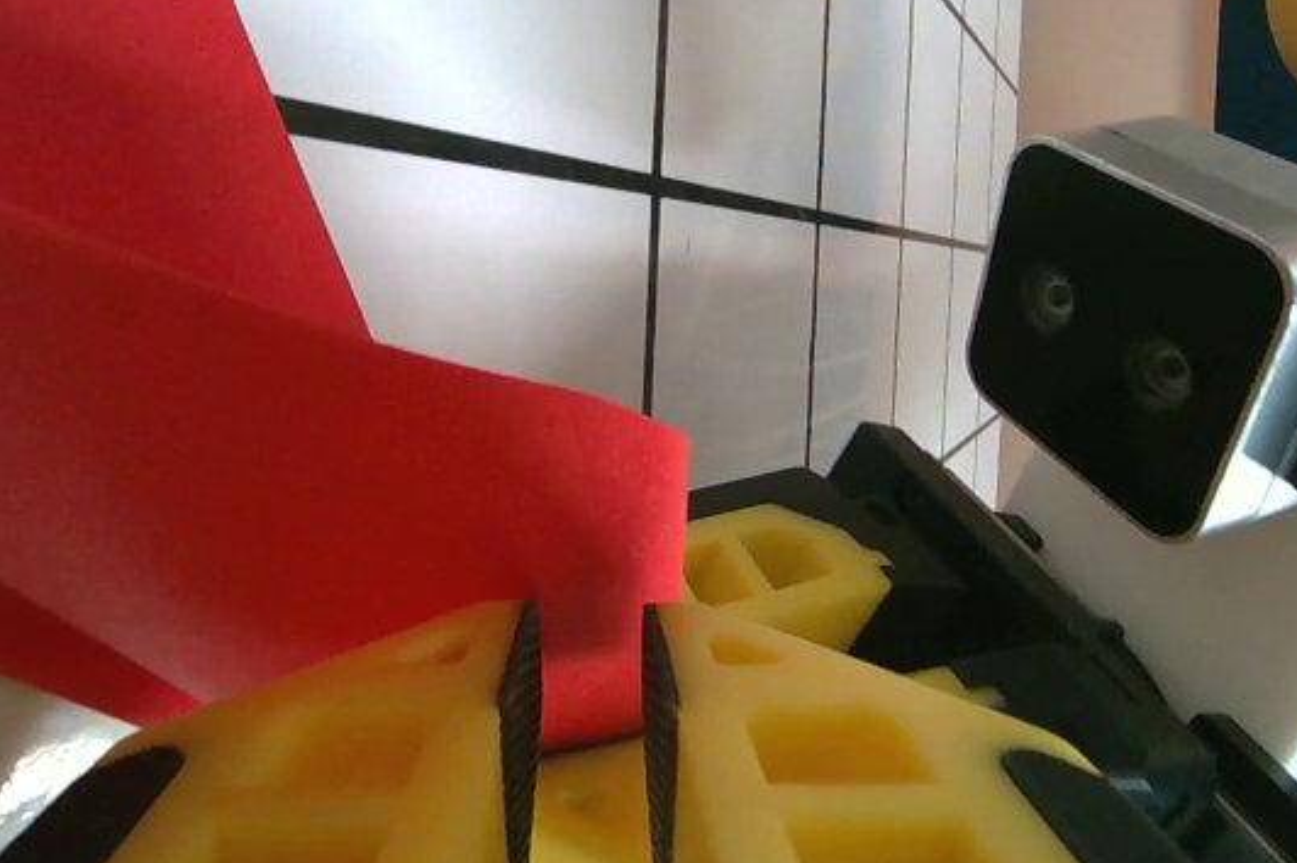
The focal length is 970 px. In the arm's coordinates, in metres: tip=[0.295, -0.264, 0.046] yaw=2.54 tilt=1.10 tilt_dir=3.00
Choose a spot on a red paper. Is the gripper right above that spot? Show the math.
Red paper: pixel (103, 408)
Going straight down, the gripper lands at: (577, 640)
Gap right in the image ≈ -0.031 m
Gap up in the image ≈ 0.025 m
Image right, in the arm's axes = (cos(yaw), sin(yaw)) = (cos(2.54), sin(2.54)) = (-0.824, 0.566)
Image up, in the arm's axes = (-sin(yaw), cos(yaw)) = (-0.566, -0.824)
Move = gap right × image right + gap up × image up = -0.031 × (-0.824, 0.566) + 0.025 × (-0.566, -0.824) = (0.011, -0.038) m
Target = tip + move = (0.295, -0.264) + (0.011, -0.038) = (0.306, -0.302) m
Distance to move = √(0.011² + (-0.038)²) = 0.040 m
Lined up (within 0.02 m)? 0.040 ≥ 0.02, so no
